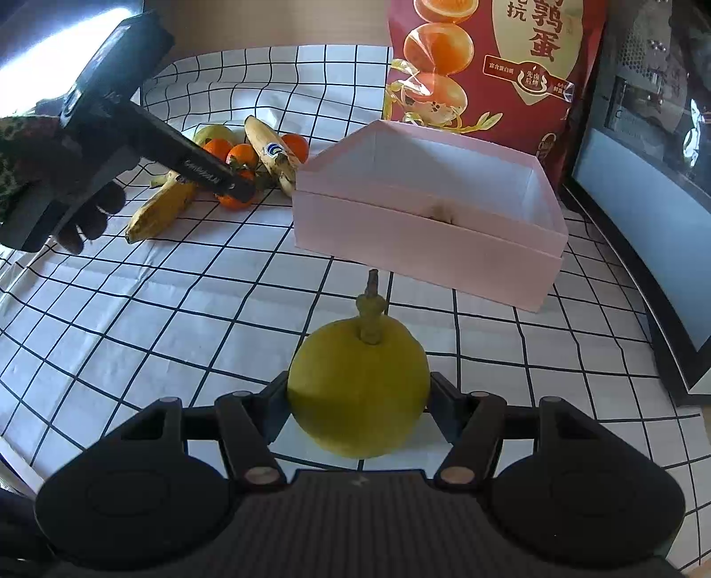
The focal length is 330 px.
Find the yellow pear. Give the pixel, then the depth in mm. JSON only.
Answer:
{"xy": [358, 391], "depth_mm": 101}

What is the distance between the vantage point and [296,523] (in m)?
0.043

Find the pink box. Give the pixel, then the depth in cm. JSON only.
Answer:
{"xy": [426, 230], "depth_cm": 21.5}

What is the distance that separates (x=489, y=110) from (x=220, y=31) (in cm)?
45.8

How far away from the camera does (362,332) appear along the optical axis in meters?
0.105

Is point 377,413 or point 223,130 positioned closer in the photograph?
point 377,413

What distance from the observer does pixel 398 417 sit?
0.104m

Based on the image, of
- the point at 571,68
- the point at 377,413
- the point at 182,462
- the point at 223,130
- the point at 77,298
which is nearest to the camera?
the point at 182,462

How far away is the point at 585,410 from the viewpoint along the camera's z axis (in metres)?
0.164

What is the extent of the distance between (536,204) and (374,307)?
0.268 metres

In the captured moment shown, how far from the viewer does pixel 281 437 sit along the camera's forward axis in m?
0.151

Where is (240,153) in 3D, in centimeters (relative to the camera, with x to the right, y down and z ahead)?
(-14.1, -16.9, 34.5)

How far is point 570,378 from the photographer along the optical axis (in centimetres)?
18.2

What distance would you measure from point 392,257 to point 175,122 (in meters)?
0.477

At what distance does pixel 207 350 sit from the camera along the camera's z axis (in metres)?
0.186

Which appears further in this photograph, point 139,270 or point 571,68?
point 571,68

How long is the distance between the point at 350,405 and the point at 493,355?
0.129 meters

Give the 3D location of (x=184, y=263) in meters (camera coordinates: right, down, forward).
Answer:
(-0.145, -0.028, 0.245)

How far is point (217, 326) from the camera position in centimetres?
20.0

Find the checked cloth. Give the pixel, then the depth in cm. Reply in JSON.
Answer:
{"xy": [177, 311], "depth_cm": 20.6}
